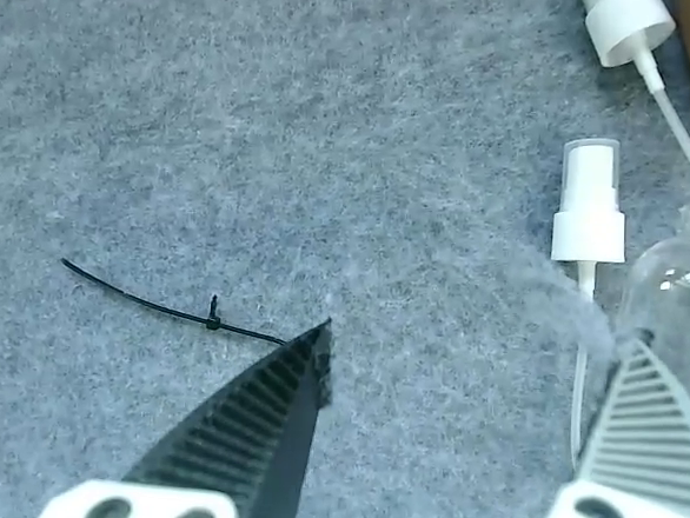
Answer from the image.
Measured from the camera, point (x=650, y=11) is 165 mm away.
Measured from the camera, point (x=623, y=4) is 169 mm away.
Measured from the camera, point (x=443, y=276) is 200 mm away.
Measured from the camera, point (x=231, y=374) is 219 mm away.
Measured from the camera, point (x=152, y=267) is 226 mm away.
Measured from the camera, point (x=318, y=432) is 211 mm away.
